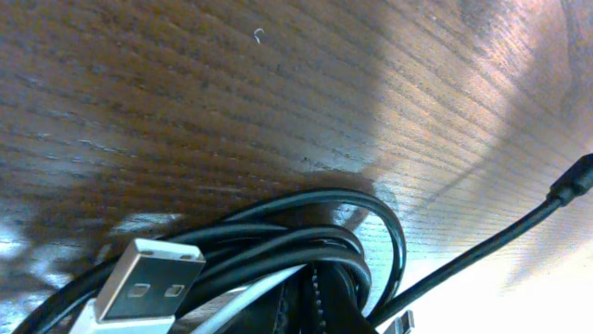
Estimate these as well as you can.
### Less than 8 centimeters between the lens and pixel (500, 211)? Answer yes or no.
No.

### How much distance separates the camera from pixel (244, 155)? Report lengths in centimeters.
6.8 centimeters.

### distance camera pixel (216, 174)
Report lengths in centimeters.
6.8 centimeters.

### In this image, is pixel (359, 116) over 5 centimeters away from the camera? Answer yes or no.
Yes.

